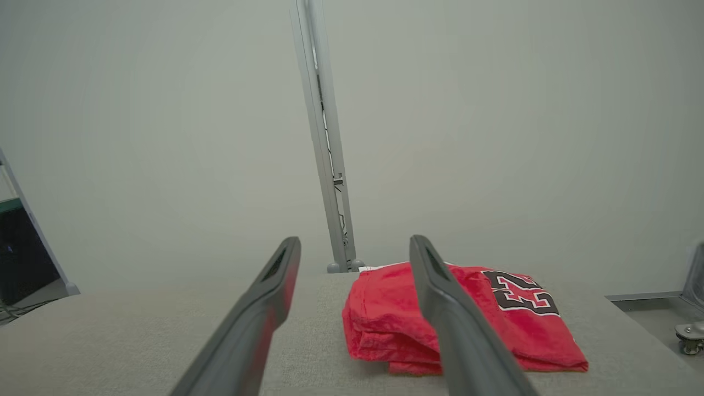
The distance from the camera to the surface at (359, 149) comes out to 0.707 meters.
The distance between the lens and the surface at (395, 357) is 0.261 meters.
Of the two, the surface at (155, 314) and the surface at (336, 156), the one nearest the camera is the surface at (155, 314).
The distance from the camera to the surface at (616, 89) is 0.590 meters.
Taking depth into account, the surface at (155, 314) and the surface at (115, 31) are 0.702 meters apart.
